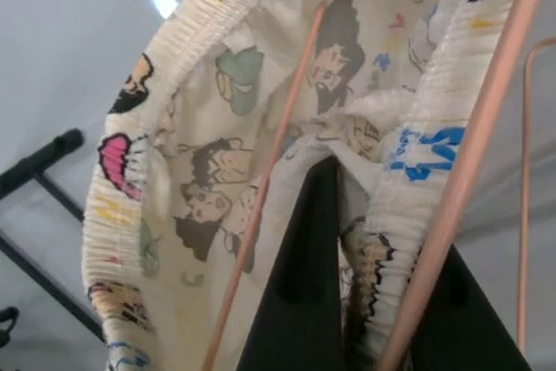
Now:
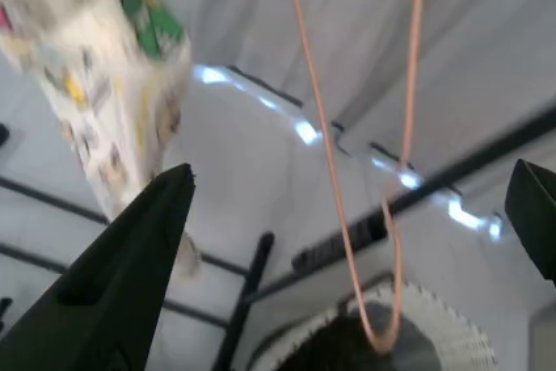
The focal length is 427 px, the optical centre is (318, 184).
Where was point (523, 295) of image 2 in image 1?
out of view
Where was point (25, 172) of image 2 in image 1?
[79, 187]
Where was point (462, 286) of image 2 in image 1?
out of view
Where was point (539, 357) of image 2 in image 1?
out of view
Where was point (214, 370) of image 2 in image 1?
out of view
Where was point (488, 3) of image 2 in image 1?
out of view
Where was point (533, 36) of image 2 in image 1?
out of view
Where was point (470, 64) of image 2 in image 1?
out of view
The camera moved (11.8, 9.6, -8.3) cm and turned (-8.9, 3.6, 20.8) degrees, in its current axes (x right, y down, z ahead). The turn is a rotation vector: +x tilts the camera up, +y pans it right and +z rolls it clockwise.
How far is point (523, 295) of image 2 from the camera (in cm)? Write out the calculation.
Match in image 1: out of view, so can't triangulate
Depth ≈ 152.0 cm
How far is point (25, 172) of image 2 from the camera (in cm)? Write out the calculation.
Match in image 1: (79, 187)
Lens distortion: small
With the camera's turn undone = (79, 187) rotated by (8.9, -3.6, -20.8) degrees = (50, 214)
Disparity in y = 214 - 172 = 42 px
Pixels from centre = 214 - 184 = 30 px
Depth = (focal length · move down - pixels from centre · move ahead) / disparity = (427 · 9.6 - 30 · (-8.3)) / 42 = (4099.2 - (-249)) / 42 = 4348.2 / 42 = 103.5 cm
